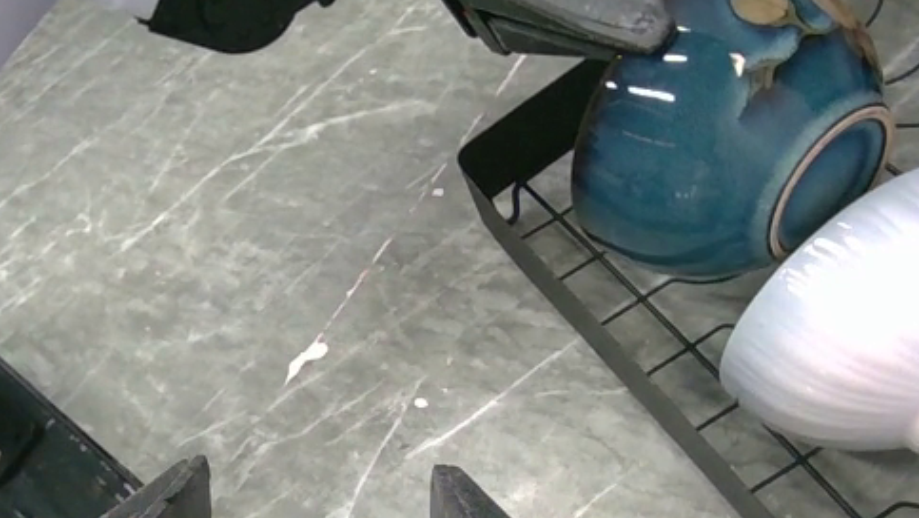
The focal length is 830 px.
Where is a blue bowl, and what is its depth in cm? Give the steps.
Pixel: (733, 145)
Opposite edges: (639, 56), (836, 211)
Apparent size = √((836 − 639)² + (211 − 56)²) = 251 px
Physical size ≈ 9.0 cm
Distance from the camera = focal length × physical size ÷ apparent size = 830 × 9.0 ÷ 251 = 29.8 cm
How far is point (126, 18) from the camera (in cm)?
74.3
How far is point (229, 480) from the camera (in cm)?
49.3
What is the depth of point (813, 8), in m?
0.28
